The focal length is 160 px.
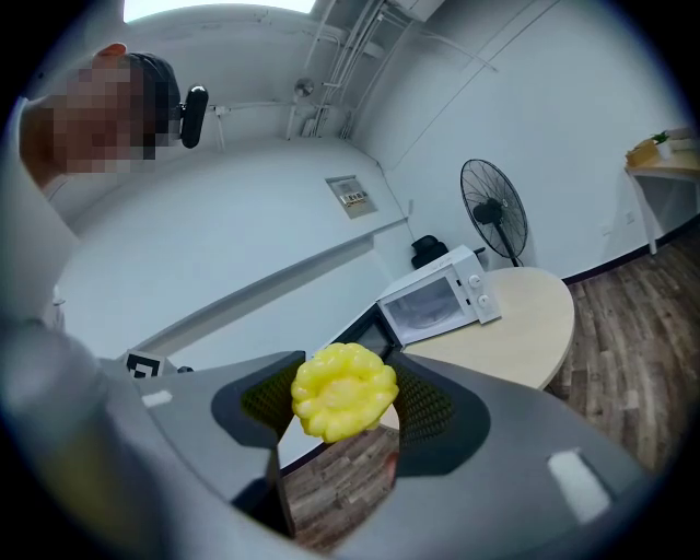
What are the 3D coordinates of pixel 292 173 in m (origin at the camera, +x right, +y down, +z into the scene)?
(-0.593, -1.045, 1.475)

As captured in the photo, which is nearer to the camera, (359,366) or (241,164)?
(359,366)

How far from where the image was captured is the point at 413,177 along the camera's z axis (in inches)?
68.41

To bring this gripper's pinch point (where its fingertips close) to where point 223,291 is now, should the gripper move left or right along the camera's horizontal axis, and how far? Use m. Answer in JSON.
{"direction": "left", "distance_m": 0.878}

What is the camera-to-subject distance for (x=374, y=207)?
1.809m

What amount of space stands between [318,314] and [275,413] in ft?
4.375

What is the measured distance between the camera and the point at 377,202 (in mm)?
1831

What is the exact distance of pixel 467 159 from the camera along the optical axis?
3.943 ft

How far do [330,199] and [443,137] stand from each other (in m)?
1.348

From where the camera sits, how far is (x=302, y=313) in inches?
51.19

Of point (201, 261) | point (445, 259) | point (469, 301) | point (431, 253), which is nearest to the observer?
point (469, 301)

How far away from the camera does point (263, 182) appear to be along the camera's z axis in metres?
1.321

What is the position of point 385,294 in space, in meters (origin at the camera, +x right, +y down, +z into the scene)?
(0.150, 0.081, 0.704)

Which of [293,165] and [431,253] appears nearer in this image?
[293,165]

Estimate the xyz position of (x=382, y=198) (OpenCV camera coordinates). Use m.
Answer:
(0.381, -0.942, 1.882)

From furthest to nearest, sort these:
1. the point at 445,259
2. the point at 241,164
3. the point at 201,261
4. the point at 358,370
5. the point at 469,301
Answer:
1. the point at 241,164
2. the point at 201,261
3. the point at 445,259
4. the point at 469,301
5. the point at 358,370

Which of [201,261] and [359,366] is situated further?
[201,261]

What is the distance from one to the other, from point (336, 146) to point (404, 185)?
104.6 cm

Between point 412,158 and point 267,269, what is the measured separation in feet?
6.381

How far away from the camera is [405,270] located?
1768 mm

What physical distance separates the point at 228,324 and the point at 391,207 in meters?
2.033

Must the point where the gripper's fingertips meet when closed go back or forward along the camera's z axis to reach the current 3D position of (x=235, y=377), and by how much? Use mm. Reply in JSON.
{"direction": "back", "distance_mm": 54}

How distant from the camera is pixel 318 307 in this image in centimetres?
136.8

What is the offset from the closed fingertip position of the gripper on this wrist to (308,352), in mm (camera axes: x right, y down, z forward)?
(-326, 558, 1120)

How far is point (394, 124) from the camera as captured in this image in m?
1.539

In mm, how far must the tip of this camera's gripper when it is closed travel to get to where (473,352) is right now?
519

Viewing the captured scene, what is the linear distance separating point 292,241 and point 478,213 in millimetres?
1476
